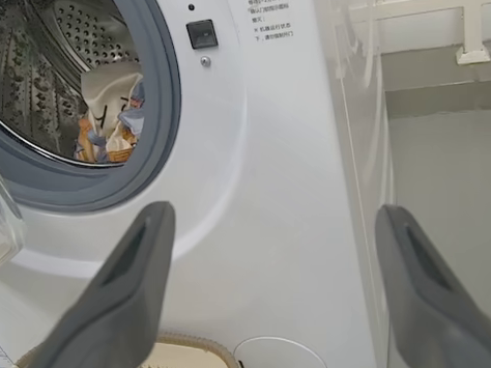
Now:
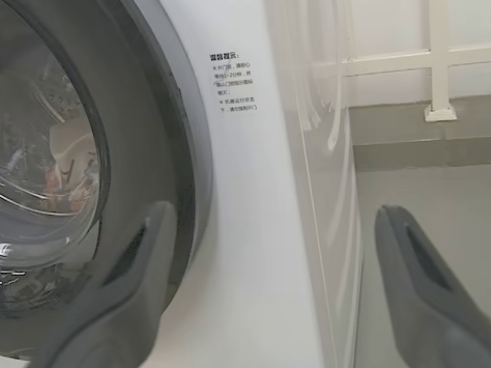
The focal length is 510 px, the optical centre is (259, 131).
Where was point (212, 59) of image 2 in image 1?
out of view
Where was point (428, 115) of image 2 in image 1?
[460, 58]
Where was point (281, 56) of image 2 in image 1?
out of view
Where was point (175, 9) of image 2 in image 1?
out of view
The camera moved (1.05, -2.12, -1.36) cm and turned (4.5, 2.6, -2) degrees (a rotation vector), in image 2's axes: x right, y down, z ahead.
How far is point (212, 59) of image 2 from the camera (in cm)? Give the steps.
In image 1: out of view, so can't triangulate
Depth by eye ≈ 36.9 cm
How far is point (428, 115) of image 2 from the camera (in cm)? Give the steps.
In image 1: (460, 58)
Lens distortion: small
Corrected for the turn = (460, 58) rotated by (-4.5, -2.6, 2) degrees = (434, 106)
Shift in y = 106 - 115 = -9 px, too small to triangulate
Depth by eye ≈ 115.5 cm
